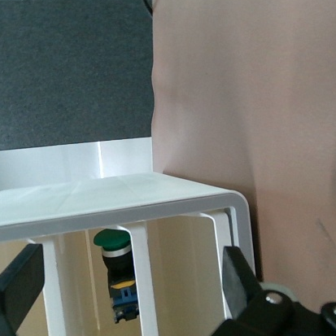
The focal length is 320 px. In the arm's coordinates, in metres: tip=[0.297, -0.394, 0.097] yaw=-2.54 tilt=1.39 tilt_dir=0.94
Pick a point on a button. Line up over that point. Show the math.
Button: at (112, 243)
Where the gripper would land: (309, 234)
Error right in the picture ≈ -0.092 m
Error up in the picture ≈ -0.065 m
Picture right, in the arm's axes = (cos(yaw), sin(yaw)) = (cos(-2.54), sin(-2.54)) = (-0.824, -0.566)
Picture up, in the arm's axes = (-sin(yaw), cos(yaw)) = (0.566, -0.824)
Move = error right * picture right + error up * picture up = -0.092 * (-0.824, -0.566) + (-0.065) * (0.566, -0.824) = (0.039, 0.106) m
Goal = tip + move = (0.297, -0.394) + (0.039, 0.106) = (0.336, -0.288) m
Length of the move = sqrt(0.039^2 + 0.106^2) = 0.113 m
Lined up before moving (within 0.02 m)? 0.113 >= 0.02, so no
